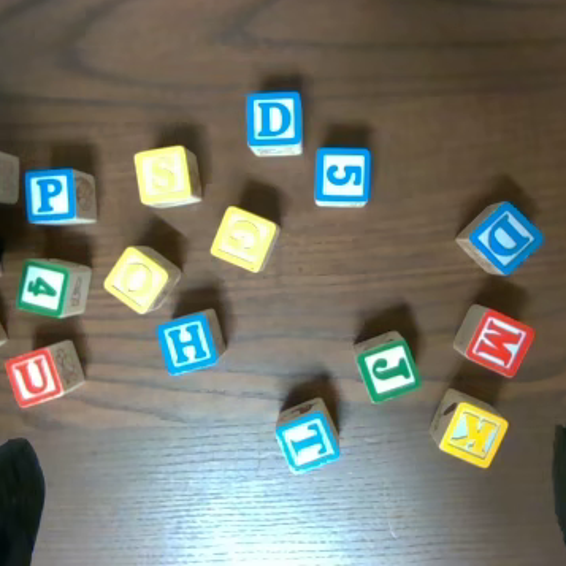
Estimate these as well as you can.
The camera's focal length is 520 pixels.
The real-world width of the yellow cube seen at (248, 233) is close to 3 cm.
